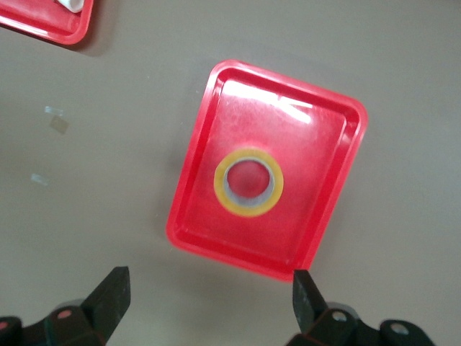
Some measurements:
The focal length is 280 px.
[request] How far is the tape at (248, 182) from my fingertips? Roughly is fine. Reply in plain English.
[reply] From the fingertips, the distance to the tape at (248, 182) comes to 34 cm.
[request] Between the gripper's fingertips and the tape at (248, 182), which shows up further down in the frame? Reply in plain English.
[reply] The gripper's fingertips are further down in the frame.
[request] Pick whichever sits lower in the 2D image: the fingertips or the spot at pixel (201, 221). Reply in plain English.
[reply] In the 2D image, the fingertips appear lower than the spot at pixel (201, 221).
